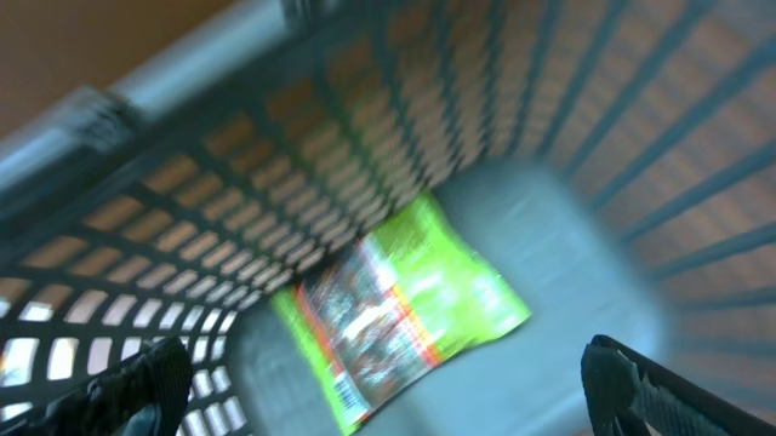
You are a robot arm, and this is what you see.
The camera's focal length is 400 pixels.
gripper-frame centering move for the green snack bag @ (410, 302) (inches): right by 0.7 and down by 5.7
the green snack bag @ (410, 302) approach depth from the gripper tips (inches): 8.2
